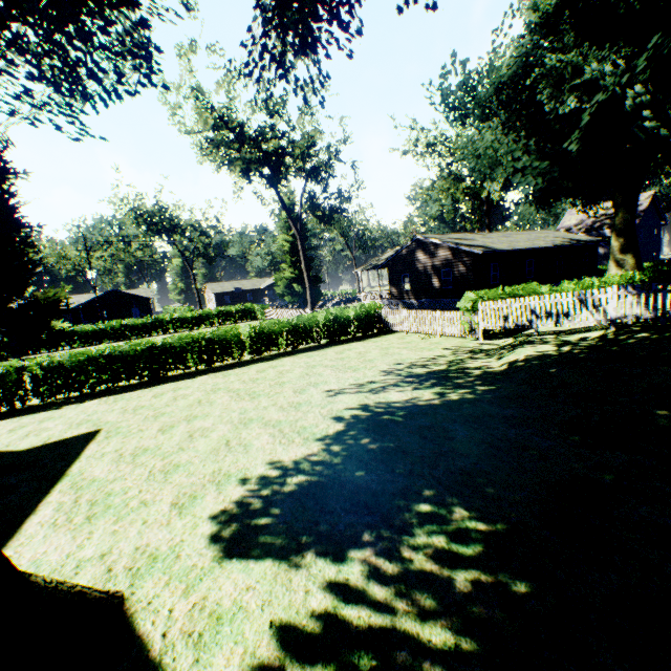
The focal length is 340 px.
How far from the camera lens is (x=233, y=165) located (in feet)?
97.0

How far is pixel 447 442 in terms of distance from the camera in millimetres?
6660

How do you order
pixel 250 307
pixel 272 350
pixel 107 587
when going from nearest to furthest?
1. pixel 107 587
2. pixel 272 350
3. pixel 250 307

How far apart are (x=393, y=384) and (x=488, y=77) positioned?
20924 millimetres

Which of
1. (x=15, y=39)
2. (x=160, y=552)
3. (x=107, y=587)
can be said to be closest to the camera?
(x=107, y=587)

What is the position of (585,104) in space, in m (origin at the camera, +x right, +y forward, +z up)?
(12.30, 16.50, 11.37)

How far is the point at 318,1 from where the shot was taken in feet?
30.0

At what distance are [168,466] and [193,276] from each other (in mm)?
55109

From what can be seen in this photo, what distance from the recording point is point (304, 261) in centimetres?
3244

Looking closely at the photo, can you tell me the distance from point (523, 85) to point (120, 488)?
27397mm

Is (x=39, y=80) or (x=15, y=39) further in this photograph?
(x=15, y=39)

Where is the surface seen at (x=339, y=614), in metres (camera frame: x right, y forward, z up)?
(0.04, 3.45, -2.87)

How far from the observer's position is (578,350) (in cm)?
1032

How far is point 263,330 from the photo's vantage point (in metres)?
17.3

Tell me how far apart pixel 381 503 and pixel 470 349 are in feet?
34.4

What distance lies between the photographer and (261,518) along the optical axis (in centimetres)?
506

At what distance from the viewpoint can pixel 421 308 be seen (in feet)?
109

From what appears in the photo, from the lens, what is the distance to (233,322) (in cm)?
4228

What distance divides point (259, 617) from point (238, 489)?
2551 millimetres

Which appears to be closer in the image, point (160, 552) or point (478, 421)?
point (160, 552)

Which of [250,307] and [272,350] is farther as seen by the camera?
[250,307]

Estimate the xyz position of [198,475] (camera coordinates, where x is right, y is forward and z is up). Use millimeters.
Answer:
(-2656, 6512, -2717)

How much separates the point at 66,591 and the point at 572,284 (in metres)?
23.0
